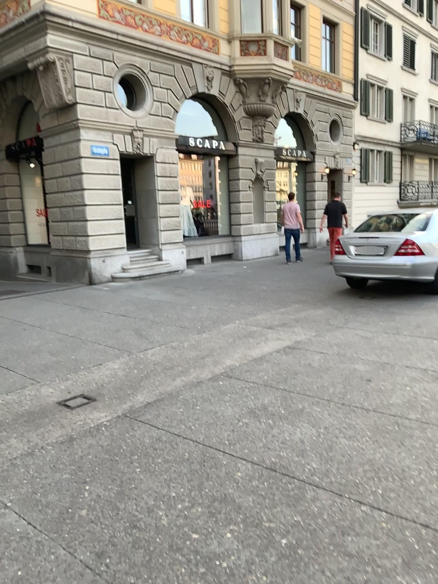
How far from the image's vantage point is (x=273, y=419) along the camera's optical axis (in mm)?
3488

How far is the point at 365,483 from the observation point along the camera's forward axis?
8.54 ft

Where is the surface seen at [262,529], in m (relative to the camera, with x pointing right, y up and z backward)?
(0.20, -1.12, -2.28)

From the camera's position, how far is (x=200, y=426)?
11.3 feet

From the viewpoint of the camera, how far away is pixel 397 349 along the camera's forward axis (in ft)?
16.3

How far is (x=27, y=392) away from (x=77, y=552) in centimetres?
240

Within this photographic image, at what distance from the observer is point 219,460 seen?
9.64 ft

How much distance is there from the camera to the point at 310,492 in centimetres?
255

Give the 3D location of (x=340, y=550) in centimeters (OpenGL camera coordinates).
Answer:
(52, -113, -212)

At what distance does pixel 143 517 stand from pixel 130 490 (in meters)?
0.28

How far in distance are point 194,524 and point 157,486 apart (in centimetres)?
43

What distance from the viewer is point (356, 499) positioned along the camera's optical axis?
8.09ft

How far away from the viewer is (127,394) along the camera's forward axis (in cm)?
416

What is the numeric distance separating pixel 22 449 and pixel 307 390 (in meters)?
2.20

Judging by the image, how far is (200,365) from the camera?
4.86 m

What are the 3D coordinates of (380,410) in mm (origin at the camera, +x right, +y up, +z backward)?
(1169, -873, -3533)
